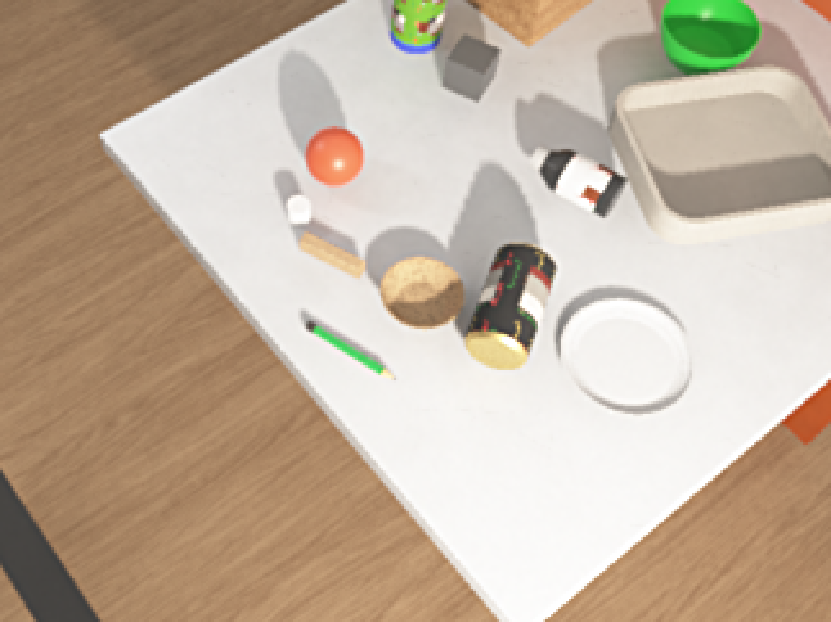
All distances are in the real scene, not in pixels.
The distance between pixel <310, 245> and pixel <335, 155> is 10 cm.
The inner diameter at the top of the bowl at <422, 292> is 8 cm.
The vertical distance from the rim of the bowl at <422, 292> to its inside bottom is 2 cm.
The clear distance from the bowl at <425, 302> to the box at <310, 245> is 3 cm.
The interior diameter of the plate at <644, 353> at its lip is 13 cm.
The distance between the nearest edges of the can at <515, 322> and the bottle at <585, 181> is 10 cm.
